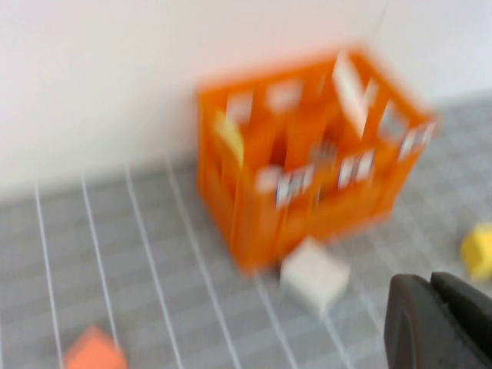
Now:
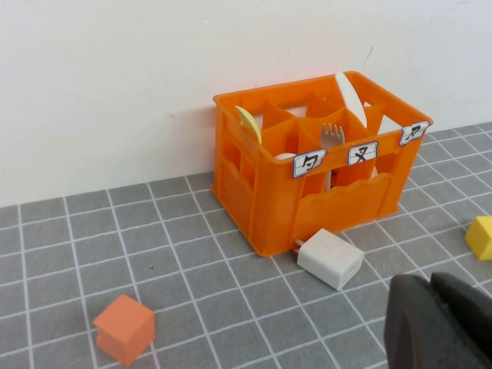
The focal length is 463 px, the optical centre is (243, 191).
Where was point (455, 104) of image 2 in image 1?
[468, 81]
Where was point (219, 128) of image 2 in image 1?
[201, 128]
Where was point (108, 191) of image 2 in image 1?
[84, 185]
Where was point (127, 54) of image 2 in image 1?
[94, 46]
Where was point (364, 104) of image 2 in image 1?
[366, 91]
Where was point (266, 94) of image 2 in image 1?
[255, 87]
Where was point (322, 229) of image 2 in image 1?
[308, 242]
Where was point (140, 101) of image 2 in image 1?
[113, 94]
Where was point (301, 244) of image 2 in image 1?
[285, 256]
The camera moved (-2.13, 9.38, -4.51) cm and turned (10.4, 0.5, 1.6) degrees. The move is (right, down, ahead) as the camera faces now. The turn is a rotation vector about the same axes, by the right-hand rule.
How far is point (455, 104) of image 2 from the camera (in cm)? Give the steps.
Same point in image 1: (468, 81)
Lens distortion: small
Corrected for the turn = (468, 81) rotated by (-10.4, -0.5, -1.6) degrees = (455, 161)
Parallax in y = 161 − 104 = 57 px
Pixels from centre = 161 − 191 = -30 px
Depth = (focal length × move down − pixels from centre × move ahead) ÷ parallax = (463 × 9.38 − (-30) × (-4.51)) ÷ 57 = (4342.94 − 135.3) ÷ 57 = 4207.64 ÷ 57 = 73.8 cm
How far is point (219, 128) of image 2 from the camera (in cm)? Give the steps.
Same point in image 1: (201, 128)
Lens distortion: small
Corrected for the turn = (201, 128) rotated by (-10.4, -0.5, -1.6) degrees = (197, 214)
Parallax in y = 214 − 128 = 86 px
Pixels from centre = 214 − 191 = 23 px
Depth = (focal length × move down − pixels from centre × move ahead) ÷ parallax = (463 × 9.38 − 23 × (-4.51)) ÷ 86 = (4342.94 − (-103.73)) ÷ 86 = 4446.67 ÷ 86 = 51.7 cm
